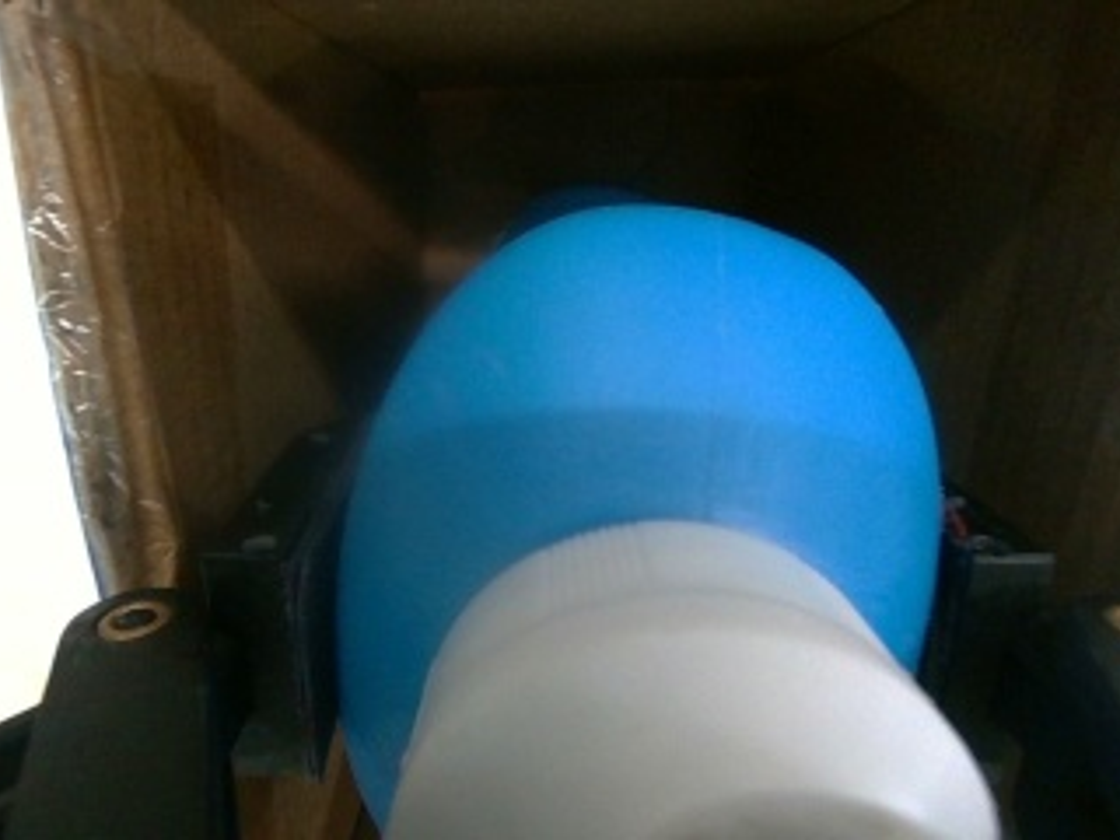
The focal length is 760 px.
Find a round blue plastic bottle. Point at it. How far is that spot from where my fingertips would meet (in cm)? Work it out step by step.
Where the fingertips would meet: pixel (576, 471), depth ≈ 11.4 cm
Round blue plastic bottle: pixel (656, 372), depth ≈ 6.1 cm
Ahead = object depth - fingertip depth = 6.1 - 11.4 = -5.3 cm
Right of the fingertips ≈ 0.2 cm
Down from the fingertips ≈ -1.1 cm
Distance = √(ahead² + right² + down²) = √((-5.3)² + 0.2² + (-1.1)²) = 5.4 cm
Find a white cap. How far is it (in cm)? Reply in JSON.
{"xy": [652, 607], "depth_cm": 5.0}
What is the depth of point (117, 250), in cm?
6.6
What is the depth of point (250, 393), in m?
0.085
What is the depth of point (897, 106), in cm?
10.1
